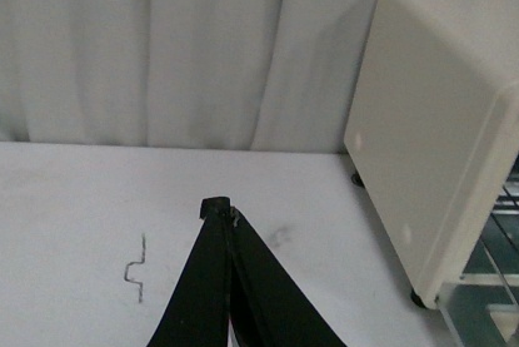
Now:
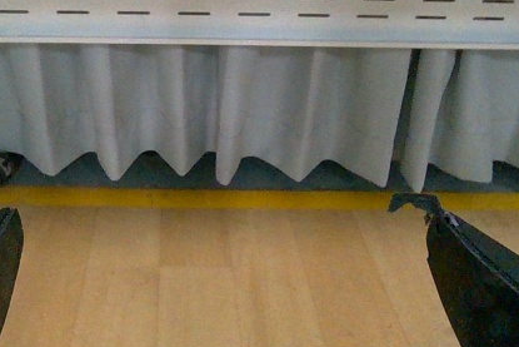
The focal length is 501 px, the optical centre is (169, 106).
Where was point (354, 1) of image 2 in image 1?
hidden
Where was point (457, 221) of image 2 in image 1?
on the gripper
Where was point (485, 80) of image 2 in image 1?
out of view
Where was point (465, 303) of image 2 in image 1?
on the gripper
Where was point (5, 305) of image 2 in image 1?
on the gripper
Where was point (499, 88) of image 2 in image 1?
out of view
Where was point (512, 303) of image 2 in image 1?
on the gripper
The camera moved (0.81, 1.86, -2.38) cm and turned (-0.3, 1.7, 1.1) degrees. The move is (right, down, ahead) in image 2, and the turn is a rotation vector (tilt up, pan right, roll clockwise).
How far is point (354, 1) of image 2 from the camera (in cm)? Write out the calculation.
Match in image 1: hidden, so can't triangulate
Depth by eye: about 71.7 cm
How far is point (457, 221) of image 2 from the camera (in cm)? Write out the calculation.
Match in image 1: it moves with the camera, so can't triangulate
Depth by eye: about 9.1 cm
